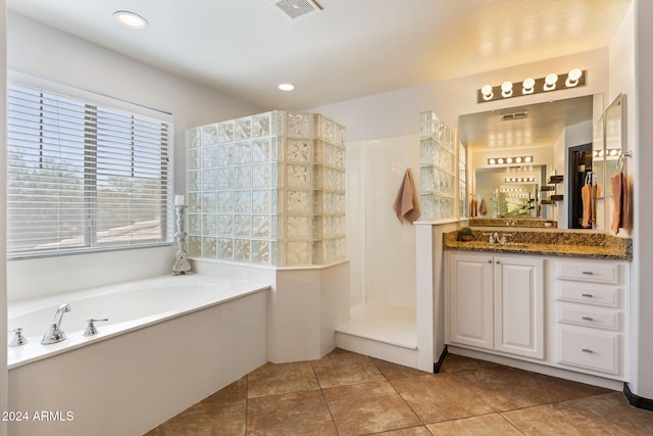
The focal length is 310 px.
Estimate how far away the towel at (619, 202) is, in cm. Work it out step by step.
Edge pixels: (618, 172), (618, 233)
Physical span ≈ 38.9 cm
Span in pixels = 233 - 172 = 61 px
Distance = focal length · physical span / span in pixels = 310 · 38.9 / 61 = 197.7 cm
